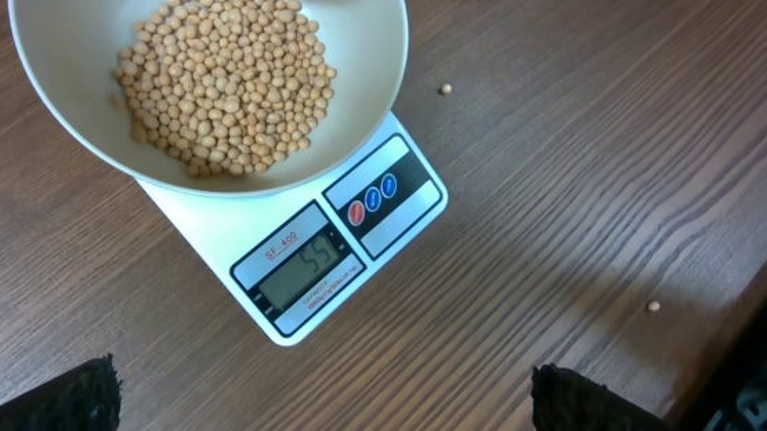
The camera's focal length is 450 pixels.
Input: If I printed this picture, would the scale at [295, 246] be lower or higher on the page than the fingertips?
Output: higher
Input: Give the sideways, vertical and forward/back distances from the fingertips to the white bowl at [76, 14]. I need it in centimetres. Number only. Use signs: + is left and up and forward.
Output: [12.2, 7.0, 16.0]
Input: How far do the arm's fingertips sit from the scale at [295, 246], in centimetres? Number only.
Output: 17.9
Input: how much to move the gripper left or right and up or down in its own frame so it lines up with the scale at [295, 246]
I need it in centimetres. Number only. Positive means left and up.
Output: [2.5, -5.7]
